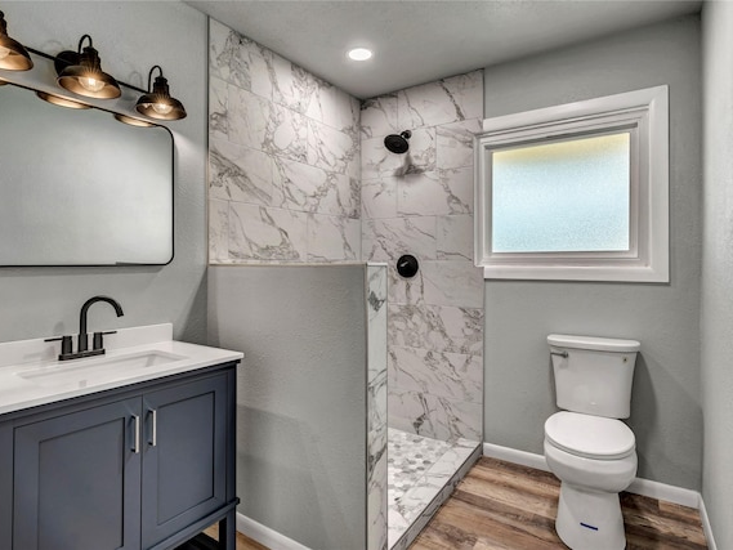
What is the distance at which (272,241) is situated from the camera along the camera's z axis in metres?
2.61

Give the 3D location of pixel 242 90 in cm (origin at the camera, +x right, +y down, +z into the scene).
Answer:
(-69, -104, 243)

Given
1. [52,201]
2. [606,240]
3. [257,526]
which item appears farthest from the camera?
[606,240]

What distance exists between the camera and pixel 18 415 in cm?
125

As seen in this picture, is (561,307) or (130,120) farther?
(561,307)

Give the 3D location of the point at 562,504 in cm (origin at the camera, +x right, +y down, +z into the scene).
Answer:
(94, 110, 200)

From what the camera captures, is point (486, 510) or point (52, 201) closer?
point (52, 201)

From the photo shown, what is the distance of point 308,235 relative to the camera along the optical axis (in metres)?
2.88

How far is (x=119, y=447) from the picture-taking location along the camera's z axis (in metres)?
1.47

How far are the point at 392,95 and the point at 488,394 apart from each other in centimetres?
226

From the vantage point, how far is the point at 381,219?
3259 mm

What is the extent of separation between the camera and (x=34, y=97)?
1671 mm

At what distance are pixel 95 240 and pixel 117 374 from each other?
65cm

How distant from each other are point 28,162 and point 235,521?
5.39 ft

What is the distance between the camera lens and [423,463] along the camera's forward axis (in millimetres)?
2619

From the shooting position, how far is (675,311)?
2.21 metres

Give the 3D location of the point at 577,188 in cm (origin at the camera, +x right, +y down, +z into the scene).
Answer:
(129, -53, 256)

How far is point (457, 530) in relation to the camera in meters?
2.07

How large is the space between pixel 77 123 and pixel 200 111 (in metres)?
0.59

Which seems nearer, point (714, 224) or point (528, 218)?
point (714, 224)

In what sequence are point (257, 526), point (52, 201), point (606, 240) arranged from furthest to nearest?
1. point (606, 240)
2. point (257, 526)
3. point (52, 201)

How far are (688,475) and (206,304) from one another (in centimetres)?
270

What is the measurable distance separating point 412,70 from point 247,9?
1.10 metres
